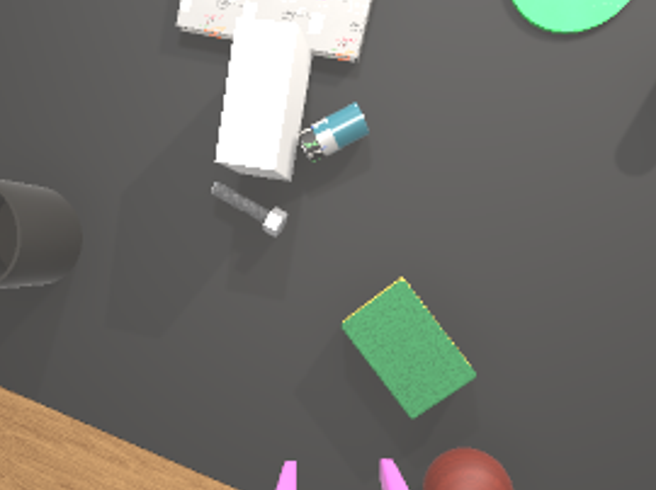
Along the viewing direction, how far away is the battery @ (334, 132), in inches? 16.6 in from the camera.
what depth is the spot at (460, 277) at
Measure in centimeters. The spot at (460, 277) sits about 43.5 cm away.
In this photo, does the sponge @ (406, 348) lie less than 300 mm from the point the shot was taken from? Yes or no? no
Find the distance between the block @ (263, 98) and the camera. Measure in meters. Its depth is about 0.391 m.
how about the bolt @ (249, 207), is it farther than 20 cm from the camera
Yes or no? yes
